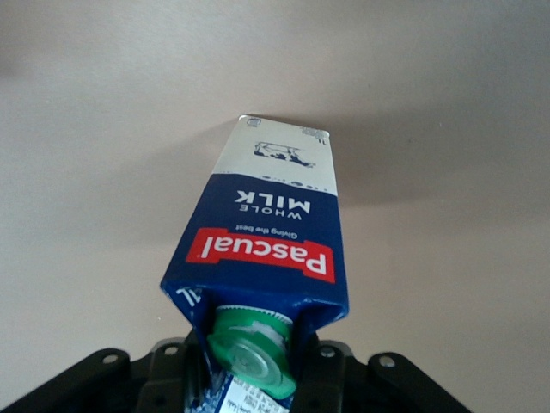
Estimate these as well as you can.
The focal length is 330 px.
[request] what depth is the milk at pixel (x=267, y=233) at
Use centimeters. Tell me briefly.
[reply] Close to 12.8 cm.
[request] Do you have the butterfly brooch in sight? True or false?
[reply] False
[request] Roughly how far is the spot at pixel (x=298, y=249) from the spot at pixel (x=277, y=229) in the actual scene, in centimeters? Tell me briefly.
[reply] Straight line: 1.3 cm.
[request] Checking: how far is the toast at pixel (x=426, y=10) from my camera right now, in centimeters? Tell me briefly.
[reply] I can't spot any toast.
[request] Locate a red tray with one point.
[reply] I'd need a view that shows the red tray, and this one doesn't.
